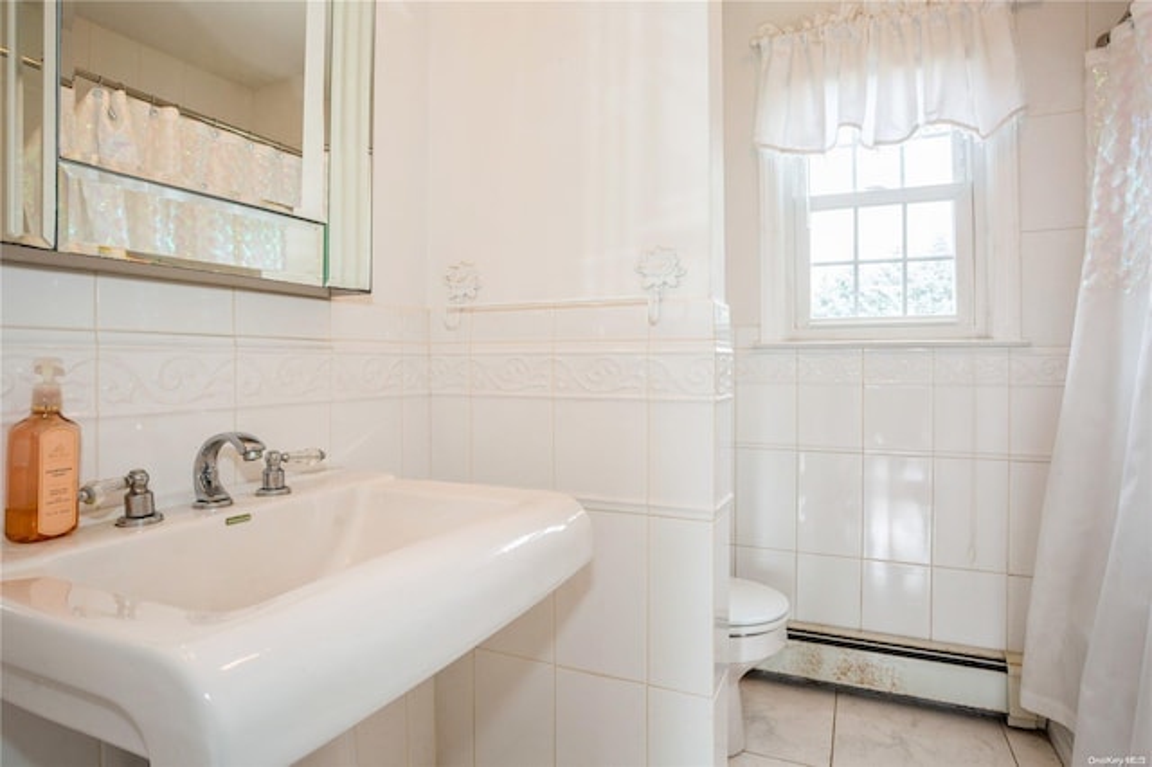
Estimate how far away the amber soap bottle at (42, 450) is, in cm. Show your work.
Edges: (46, 358), (41, 541)
True size ≈ 20.9 cm
Size in the image = sqrt((46 - 41)^2 + (541 - 358)^2) = 183 px
Focal length ≈ 590 px
Depth = focal length * true size / size in the image = 590 * 20.9 / 183 = 67.4 cm
